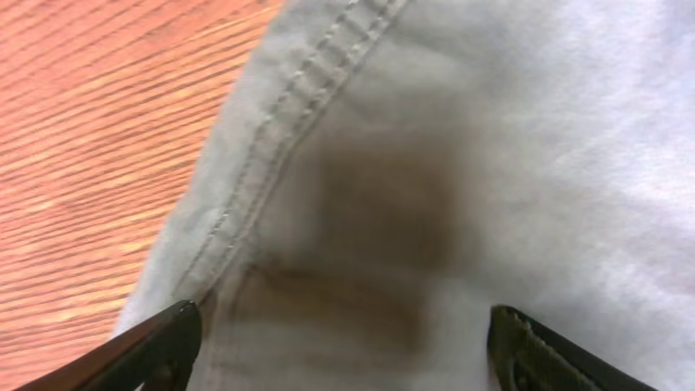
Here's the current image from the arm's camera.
The depth of the spot at pixel column 628, row 176 is 9.3 centimetres.
The depth of the spot at pixel column 481, row 270 is 10.1 centimetres.
The depth of the spot at pixel column 554, row 140 is 9.7 centimetres.
The depth of the spot at pixel column 566, row 376 is 6.5 centimetres.
The depth of the spot at pixel column 341, row 253 is 10.9 centimetres.
